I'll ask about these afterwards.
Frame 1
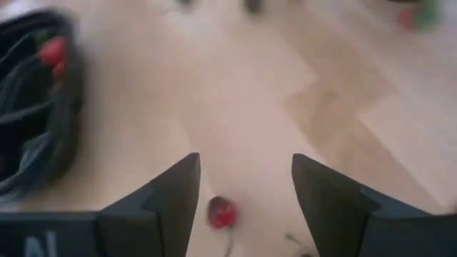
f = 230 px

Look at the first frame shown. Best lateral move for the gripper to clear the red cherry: right.
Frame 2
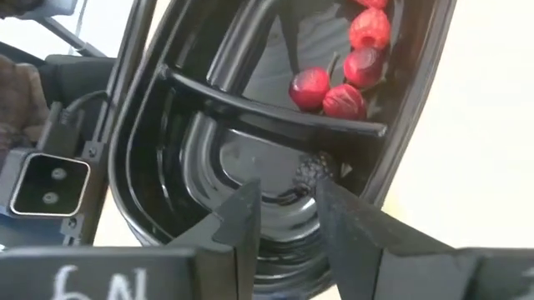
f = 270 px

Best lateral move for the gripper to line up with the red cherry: right.
